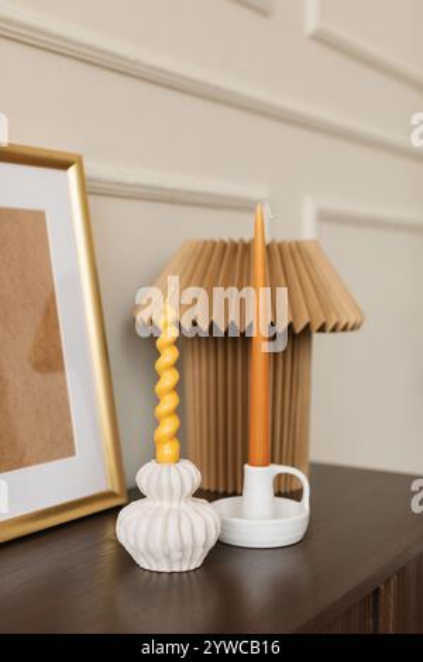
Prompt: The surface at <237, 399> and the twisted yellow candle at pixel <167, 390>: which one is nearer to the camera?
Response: The twisted yellow candle at pixel <167, 390>

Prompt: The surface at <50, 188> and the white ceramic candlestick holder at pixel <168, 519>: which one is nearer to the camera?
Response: The white ceramic candlestick holder at pixel <168, 519>

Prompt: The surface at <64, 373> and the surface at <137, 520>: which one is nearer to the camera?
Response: The surface at <137, 520>

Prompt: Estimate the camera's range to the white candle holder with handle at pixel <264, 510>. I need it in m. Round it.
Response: 1.17 m

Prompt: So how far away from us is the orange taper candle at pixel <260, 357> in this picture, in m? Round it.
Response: 1.16 m

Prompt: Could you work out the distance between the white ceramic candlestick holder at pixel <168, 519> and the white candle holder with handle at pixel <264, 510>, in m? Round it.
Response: 0.14 m

